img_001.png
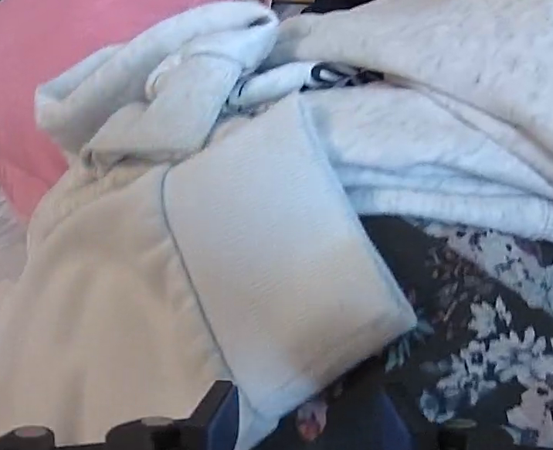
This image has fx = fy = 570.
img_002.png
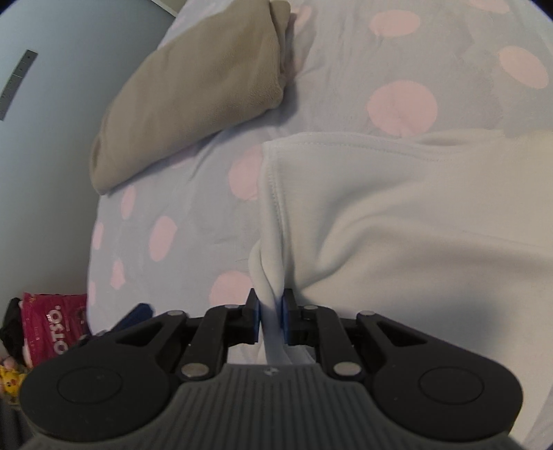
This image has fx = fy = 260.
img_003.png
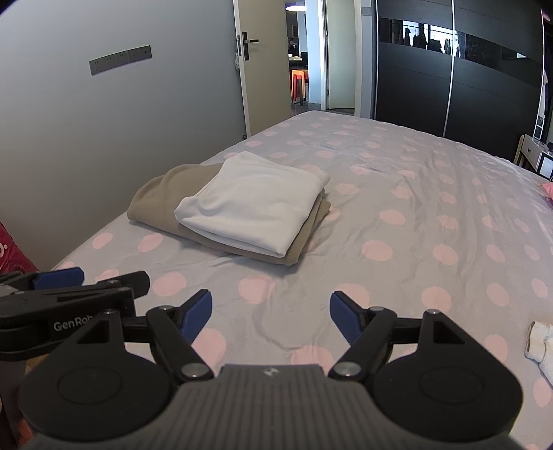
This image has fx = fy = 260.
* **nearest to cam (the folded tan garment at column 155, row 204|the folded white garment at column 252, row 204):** The folded white garment
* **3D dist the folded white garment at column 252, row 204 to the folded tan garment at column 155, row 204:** 285 mm
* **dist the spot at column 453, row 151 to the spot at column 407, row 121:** 1242 mm
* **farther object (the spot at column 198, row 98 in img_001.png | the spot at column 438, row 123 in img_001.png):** The spot at column 198, row 98 in img_001.png
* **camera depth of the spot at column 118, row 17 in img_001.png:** 714 mm
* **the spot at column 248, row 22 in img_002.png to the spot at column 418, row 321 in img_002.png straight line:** 401 mm
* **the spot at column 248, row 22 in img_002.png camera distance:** 274 mm
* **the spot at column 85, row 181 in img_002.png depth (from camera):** 1166 mm
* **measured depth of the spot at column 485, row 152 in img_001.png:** 181 mm
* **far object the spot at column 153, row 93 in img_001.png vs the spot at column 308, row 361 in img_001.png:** The spot at column 153, row 93 in img_001.png
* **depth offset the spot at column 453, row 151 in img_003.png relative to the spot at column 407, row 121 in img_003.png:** -1002 mm
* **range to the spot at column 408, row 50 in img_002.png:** 220 mm
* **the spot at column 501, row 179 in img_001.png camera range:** 182 mm
